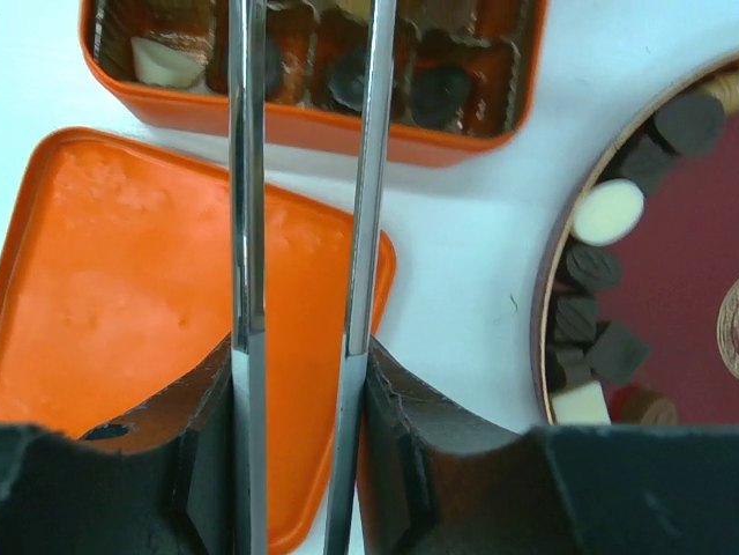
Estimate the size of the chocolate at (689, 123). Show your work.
Physical size ≈ 3.3 cm
Edge pixels: (667, 148), (714, 97)
Size in pixels = √((714 - 667)² + (148 - 97)²) = 69 px
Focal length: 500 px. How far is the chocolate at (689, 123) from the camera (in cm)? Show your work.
Distance from the camera = focal length · physical size / size in pixels = 500 · 3.3 / 69 = 23.9 cm
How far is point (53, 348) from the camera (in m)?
0.25
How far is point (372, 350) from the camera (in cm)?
11.9
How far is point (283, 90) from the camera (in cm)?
24.5
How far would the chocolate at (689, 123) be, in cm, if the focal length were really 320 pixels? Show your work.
Distance from the camera = focal length · physical size / size in pixels = 320 · 3.3 / 69 = 15.3 cm
